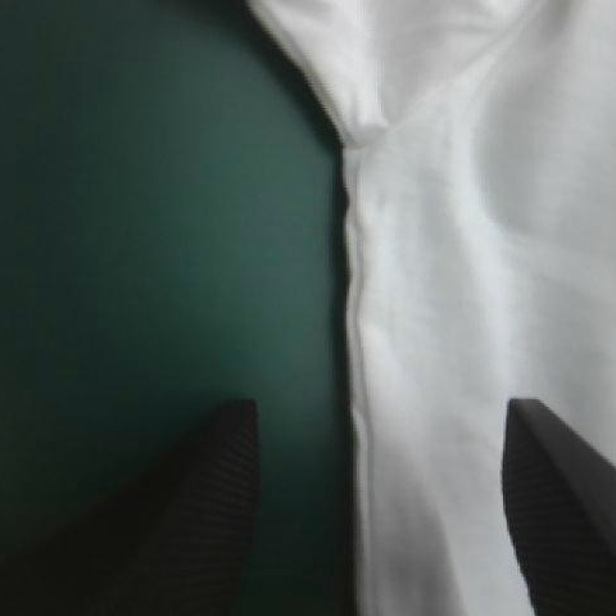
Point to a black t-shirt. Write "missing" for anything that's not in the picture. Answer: missing
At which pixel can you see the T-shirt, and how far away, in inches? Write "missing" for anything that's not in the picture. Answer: <590, 231>, 6 inches
